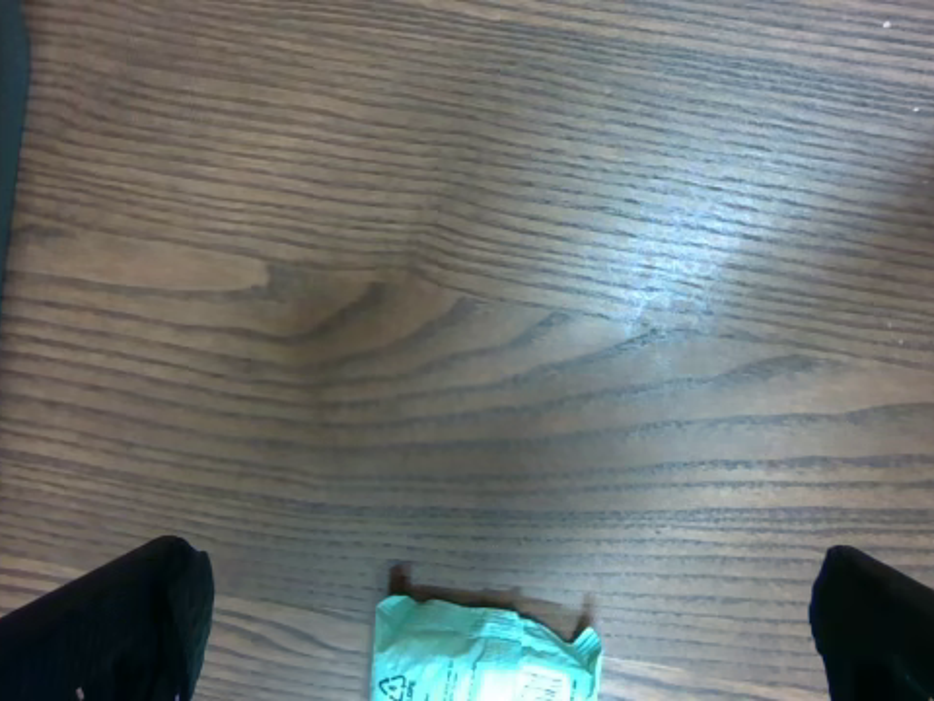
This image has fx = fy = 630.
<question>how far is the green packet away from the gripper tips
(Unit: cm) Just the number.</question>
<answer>13.3</answer>
